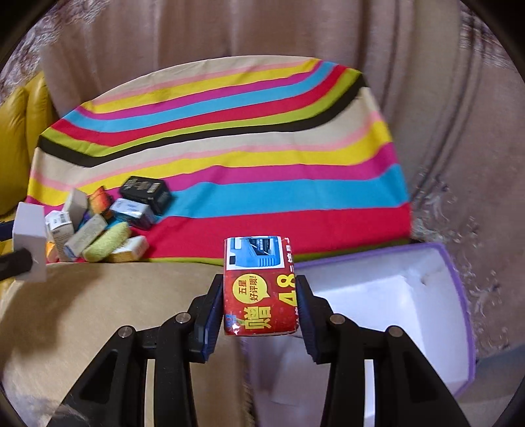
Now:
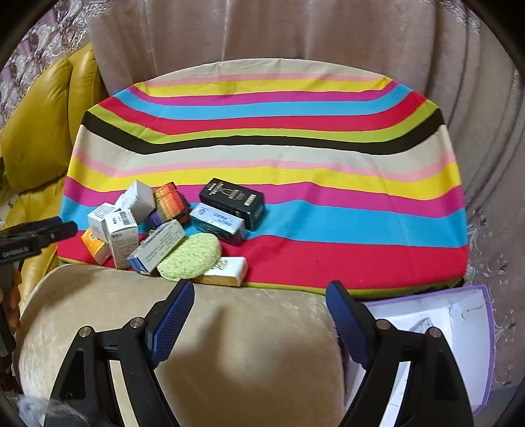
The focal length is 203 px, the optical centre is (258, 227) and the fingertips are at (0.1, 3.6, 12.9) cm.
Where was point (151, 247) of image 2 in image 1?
[77, 237]
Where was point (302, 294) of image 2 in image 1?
[193, 265]
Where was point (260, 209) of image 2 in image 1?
[163, 195]
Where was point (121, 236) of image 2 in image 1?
[59, 232]
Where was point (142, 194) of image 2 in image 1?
[76, 198]
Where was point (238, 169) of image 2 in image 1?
[159, 166]
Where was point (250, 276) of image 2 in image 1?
[151, 253]
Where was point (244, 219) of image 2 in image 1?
[149, 205]
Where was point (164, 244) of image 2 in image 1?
[88, 234]
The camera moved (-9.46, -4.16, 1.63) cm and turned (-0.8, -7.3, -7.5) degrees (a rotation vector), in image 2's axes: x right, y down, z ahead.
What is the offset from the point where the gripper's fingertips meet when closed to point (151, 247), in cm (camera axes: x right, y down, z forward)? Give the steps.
Match in image 1: (77, 237)
Lens distortion: too large to triangulate
Estimated depth ≈ 20.0 cm
Right of the camera ≈ -11.8 cm
Down from the camera ≈ 2.2 cm
Offset = (right, down, depth) - fingertips = (-11.8, 2.2, 20.0) - (0.1, 3.6, 12.9) = (-11.9, -1.4, 7.1) cm
If I closed now, would that point be between the fingertips? no
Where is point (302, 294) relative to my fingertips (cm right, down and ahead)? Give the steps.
Match in image 1: (193, 265)
Lens distortion: small
Without the rotation = (193, 265) rotated by (0.8, 7.3, 7.5) degrees = (217, 254)
Parallax in x = 217 - 302 = -85 px
Pixels from centre = 217 - 258 = -41 px
Depth = (focal length * move right - pixels from centre * move ahead) / parallax = (203 * (-9.46) - (-41) * 1.63) / (-85) = (-1920.38 - (-66.83)) / (-85) = -1853.55 / (-85) = 21.8 cm
Right of the camera ≈ 4.9 cm
Down from the camera ≈ 7.7 cm
Offset = (right, down, depth) - fingertips = (4.9, 7.7, 21.8) - (0.1, 3.6, 12.9) = (4.8, 4.1, 8.9) cm
If I closed now, would that point be between the fingertips? no
